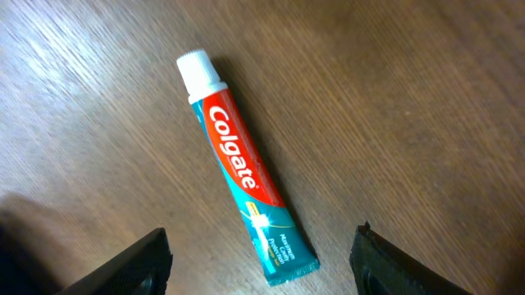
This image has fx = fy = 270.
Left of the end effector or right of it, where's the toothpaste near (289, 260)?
right
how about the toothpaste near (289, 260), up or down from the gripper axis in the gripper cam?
down
